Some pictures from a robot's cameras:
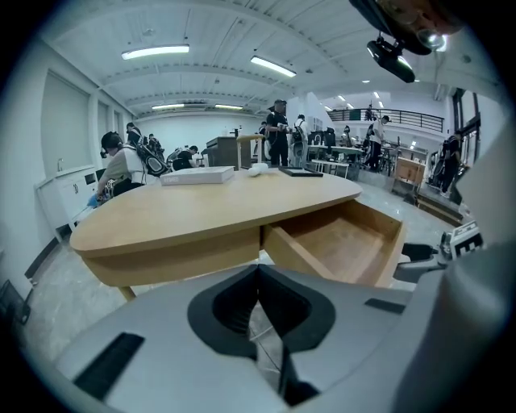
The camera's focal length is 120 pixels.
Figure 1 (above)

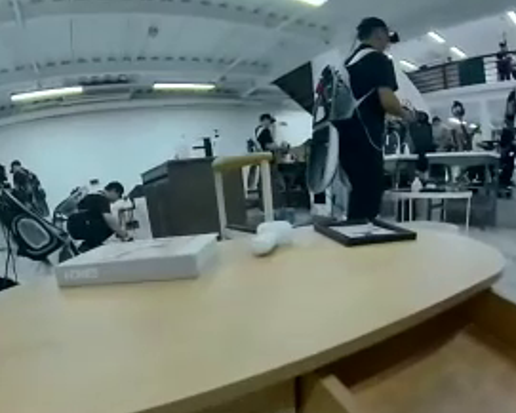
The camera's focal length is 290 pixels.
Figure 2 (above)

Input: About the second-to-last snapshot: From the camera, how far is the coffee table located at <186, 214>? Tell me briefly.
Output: Roughly 0.197 m from the viewpoint.
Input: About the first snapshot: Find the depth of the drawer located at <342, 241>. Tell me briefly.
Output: 0.284 m from the camera.
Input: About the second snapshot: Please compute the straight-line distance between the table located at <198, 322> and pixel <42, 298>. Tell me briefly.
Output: Roughly 0.315 m.
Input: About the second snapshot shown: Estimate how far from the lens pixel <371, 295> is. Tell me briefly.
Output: 0.291 m or so.
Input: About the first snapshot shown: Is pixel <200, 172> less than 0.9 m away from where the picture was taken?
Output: yes
